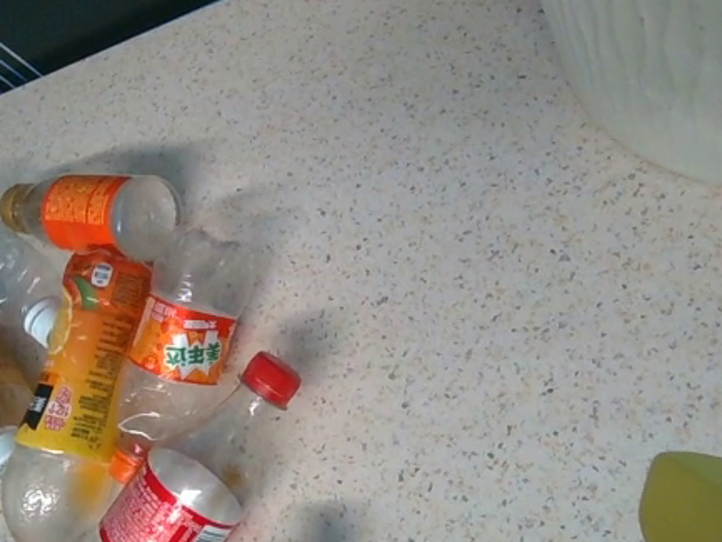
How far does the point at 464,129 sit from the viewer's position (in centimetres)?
39.7

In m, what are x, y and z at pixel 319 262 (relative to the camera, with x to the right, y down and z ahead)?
(-0.026, -0.005, 0.406)

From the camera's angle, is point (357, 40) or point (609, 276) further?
point (357, 40)

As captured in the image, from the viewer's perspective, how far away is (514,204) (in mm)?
370

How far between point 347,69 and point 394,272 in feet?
0.51

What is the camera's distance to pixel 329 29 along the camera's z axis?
0.46 m

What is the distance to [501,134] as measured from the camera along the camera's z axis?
38.6 centimetres

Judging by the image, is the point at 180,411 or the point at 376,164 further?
the point at 376,164

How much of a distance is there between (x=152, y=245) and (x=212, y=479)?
0.544ft

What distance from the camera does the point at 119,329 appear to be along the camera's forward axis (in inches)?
15.50

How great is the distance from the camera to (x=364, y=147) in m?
0.42

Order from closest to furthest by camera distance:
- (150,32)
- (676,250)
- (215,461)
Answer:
(676,250) < (215,461) < (150,32)

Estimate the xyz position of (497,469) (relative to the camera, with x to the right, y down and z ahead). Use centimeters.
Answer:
(6.6, 9.7, 32.9)

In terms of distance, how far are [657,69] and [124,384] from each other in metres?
0.31

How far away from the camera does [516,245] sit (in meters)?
0.36

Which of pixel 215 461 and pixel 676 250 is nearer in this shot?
pixel 676 250

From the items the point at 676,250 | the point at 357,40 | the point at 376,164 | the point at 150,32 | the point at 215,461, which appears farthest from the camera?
the point at 150,32

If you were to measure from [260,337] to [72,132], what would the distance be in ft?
0.93

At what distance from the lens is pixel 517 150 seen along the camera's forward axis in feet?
1.24

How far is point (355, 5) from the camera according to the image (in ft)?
1.52

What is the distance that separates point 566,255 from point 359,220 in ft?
0.40

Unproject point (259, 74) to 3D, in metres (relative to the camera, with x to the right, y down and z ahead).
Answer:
(-0.076, -0.147, 0.477)

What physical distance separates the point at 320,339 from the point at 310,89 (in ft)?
0.59
